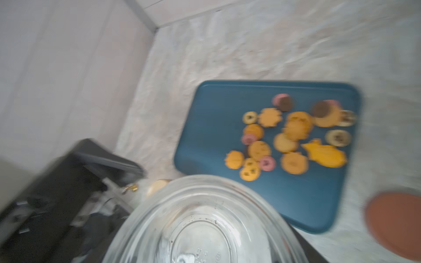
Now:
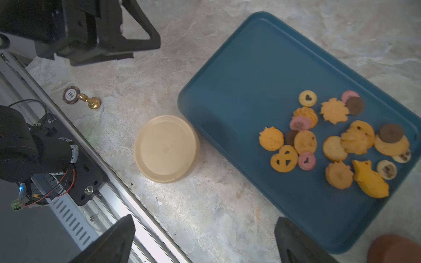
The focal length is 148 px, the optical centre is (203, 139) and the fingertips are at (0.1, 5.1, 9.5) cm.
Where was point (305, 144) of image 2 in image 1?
[258, 151]
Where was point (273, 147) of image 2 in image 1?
[237, 165]
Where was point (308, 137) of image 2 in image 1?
[258, 145]
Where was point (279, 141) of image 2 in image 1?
[239, 159]
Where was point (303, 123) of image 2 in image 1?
[249, 138]
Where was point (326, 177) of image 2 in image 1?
[284, 169]
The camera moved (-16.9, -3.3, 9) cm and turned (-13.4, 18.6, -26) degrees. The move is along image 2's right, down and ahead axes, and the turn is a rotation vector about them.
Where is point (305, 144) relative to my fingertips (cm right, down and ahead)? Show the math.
Same point in image 1: (258, 151)
Lens distortion: small
With the camera's turn undone = (258, 151) rotated by (13.4, -18.6, 26) degrees = (206, 129)
Disparity in x = 206 − 305 = -99 px
Pixels from centre = 206 − 203 = 3 px
Depth = (focal length × move right − pixels from centre × move ahead) / disparity = (148 × (-16.9) − 3 × 9) / (-99) = (-2501.2 − 27) / (-99) = -2528.2 / (-99) = 25.5 cm
Right of the camera = (x − centre x) × depth / focal length = (305 − 203) × 25.5 / 148 = 17.6 cm
Down from the camera = (y − centre y) × depth / focal length = (144 − 139) × 25.5 / 148 = 0.9 cm
Offset = (right, down, depth) − fingertips = (17.6, 0.9, 25.5) − (0.1, 5.1, 9.5) = (17.5, -4.2, 16.0) cm
Between the fingers? no
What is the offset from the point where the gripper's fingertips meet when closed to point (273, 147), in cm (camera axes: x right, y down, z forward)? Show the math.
Same point in image 1: (237, 165)
Lens distortion: small
With the camera's turn undone = (237, 165) rotated by (13.4, -18.6, 26) degrees = (183, 132)
Disparity in x = 183 − 273 = -90 px
Pixels from centre = 183 − 203 = -20 px
Depth = (focal length × move right − pixels from centre × move ahead) / disparity = (148 × (-16.9) − (-20) × 9) / (-90) = (-2501.2 − (-180)) / (-90) = -2321.2 / (-90) = 25.8 cm
Right of the camera = (x − centre x) × depth / focal length = (273 − 203) × 25.8 / 148 = 12.2 cm
Down from the camera = (y − centre y) × depth / focal length = (147 − 139) × 25.8 / 148 = 1.4 cm
Offset = (right, down, depth) − fingertips = (12.2, 1.4, 25.8) − (0.1, 5.1, 9.5) = (12.1, -3.7, 16.3) cm
Between the fingers? no
